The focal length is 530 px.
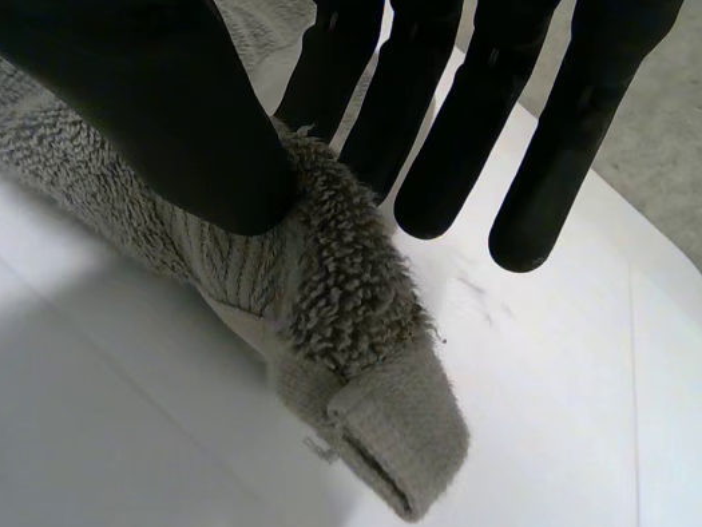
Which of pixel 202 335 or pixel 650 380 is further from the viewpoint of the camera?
pixel 650 380

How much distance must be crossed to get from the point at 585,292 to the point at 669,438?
9.7 cm

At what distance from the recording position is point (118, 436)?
12.5cm

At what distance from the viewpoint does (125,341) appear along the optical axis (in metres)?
0.141

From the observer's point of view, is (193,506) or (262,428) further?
(262,428)

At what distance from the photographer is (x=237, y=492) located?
13.3 centimetres

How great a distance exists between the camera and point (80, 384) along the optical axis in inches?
5.03

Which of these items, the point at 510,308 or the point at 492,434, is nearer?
the point at 492,434

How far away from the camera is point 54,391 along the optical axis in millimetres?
123

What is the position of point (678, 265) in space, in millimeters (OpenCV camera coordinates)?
(336, 2, 533)

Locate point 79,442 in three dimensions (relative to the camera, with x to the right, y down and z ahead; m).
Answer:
(-0.061, 0.040, 0.120)

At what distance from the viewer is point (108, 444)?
0.403 ft

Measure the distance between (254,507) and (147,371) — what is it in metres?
0.045

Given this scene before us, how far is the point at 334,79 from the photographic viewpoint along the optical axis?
13.0cm

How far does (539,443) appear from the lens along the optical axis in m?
0.215

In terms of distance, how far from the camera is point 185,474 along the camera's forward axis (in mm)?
128

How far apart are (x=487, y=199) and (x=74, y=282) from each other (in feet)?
0.854

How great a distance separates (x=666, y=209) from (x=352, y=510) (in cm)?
56.3

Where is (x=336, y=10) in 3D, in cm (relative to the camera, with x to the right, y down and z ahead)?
(-0.4, -6.1, 12.5)

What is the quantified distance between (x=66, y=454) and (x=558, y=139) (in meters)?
0.130

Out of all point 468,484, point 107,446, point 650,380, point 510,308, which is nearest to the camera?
point 107,446

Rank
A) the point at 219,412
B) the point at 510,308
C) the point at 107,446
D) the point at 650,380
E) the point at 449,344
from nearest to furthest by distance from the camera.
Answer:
the point at 107,446 → the point at 219,412 → the point at 449,344 → the point at 510,308 → the point at 650,380

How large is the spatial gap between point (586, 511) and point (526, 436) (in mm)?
35
